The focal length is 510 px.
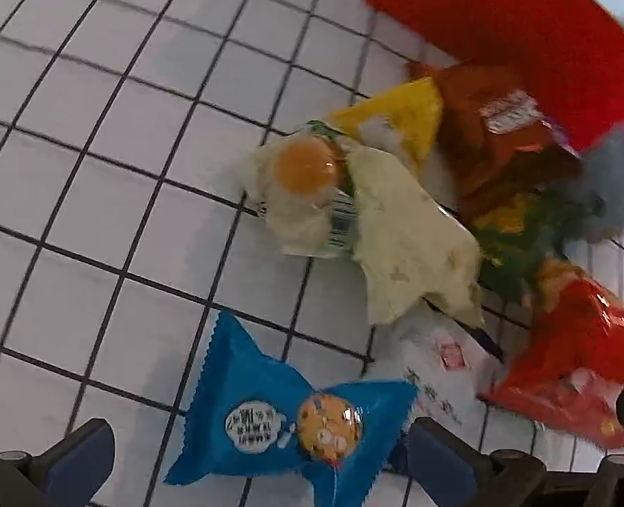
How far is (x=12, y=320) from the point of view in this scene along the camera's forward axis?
173mm

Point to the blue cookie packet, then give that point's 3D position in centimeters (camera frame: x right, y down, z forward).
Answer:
(291, 418), at (-0.7, 5.7, 17.1)

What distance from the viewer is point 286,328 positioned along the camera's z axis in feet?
0.703

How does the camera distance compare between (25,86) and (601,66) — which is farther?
(601,66)

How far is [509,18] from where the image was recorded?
0.879 ft

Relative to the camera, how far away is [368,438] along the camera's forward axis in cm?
18.3

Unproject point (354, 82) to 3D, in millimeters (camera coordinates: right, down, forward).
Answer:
(25, -95, 273)

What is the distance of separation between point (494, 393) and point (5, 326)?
212 millimetres

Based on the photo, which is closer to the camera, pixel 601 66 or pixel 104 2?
pixel 104 2

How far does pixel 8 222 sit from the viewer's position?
18.3 cm

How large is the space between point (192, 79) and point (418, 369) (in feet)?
0.562

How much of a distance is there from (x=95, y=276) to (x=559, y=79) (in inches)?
11.49

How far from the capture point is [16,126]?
19.6 cm

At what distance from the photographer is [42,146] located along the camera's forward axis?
0.651ft

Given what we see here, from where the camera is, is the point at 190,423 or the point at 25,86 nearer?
the point at 190,423

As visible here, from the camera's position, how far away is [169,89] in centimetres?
22.9

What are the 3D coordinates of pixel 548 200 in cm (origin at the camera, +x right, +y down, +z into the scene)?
(13.1, -3.1, 26.3)

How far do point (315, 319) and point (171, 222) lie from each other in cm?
7.4
